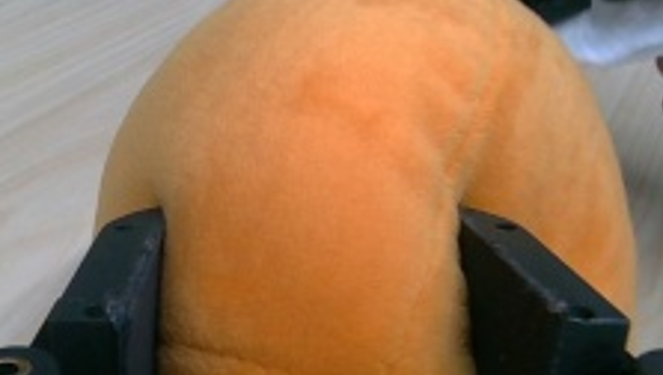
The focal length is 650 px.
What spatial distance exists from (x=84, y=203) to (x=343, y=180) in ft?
0.50

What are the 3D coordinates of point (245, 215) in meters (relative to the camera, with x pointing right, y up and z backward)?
(-0.012, -0.004, -0.089)

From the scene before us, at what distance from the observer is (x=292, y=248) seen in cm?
8.7

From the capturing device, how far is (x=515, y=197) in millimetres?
104

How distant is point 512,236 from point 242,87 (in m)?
0.04

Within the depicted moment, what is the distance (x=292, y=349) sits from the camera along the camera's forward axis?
83 mm

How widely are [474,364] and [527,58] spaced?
0.05 m

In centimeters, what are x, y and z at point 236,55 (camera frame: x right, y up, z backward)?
(-1.5, 2.0, -10.0)

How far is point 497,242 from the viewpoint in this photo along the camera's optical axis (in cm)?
8.8

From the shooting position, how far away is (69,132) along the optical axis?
0.24 m

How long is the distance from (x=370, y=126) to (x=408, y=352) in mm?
31

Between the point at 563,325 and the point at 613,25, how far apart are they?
0.433ft

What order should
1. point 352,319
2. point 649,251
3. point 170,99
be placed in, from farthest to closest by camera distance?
point 649,251 → point 170,99 → point 352,319

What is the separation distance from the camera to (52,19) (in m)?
0.29

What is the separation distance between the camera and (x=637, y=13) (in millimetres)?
181

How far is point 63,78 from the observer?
26.1 cm

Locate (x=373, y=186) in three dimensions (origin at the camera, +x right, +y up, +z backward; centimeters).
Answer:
(0.5, 0.0, -9.0)

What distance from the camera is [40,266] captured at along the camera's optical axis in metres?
0.19

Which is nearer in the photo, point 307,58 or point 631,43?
point 307,58

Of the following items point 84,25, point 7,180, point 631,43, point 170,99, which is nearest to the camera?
point 170,99

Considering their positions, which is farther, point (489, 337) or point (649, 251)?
point (649, 251)

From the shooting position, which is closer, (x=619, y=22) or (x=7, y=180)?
(x=619, y=22)

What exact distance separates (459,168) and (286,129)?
0.085 ft
